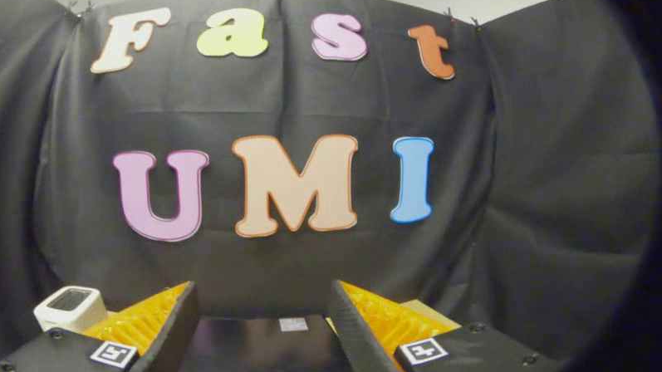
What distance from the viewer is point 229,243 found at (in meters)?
0.694

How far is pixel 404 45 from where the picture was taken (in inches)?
33.46

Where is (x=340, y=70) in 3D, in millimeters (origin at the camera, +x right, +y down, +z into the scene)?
(47, -404, 776)

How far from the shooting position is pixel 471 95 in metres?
0.948

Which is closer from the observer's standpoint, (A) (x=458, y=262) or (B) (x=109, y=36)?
(B) (x=109, y=36)

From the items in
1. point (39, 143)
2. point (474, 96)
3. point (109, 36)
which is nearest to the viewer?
point (39, 143)

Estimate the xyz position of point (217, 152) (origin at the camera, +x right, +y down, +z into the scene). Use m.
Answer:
(-0.301, -0.104, 0.676)

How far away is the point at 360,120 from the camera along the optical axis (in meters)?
0.791

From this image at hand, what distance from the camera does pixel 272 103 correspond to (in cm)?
71.3

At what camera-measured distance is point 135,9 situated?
0.587 metres

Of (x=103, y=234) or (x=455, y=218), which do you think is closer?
(x=103, y=234)

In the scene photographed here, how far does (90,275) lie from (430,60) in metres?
1.471

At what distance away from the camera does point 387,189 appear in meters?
0.828

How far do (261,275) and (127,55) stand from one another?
917mm

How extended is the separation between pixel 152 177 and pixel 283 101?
447 millimetres

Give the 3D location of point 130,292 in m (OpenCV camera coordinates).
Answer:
(-0.591, 0.396, 0.609)

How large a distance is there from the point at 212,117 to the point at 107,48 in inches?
21.01

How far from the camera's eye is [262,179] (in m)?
0.706

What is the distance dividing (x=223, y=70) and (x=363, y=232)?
0.689 m

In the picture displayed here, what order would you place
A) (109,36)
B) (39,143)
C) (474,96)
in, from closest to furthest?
1. (39,143)
2. (109,36)
3. (474,96)

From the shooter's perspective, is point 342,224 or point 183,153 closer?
point 183,153

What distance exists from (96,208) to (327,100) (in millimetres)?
791

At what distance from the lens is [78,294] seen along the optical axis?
39.0 centimetres
